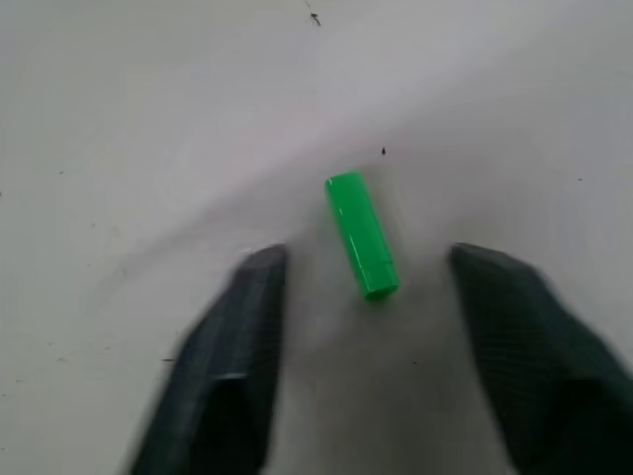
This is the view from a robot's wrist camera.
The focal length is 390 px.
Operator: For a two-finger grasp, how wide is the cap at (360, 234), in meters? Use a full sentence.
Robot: The cap at (360, 234) is roughly 0.010 meters across.
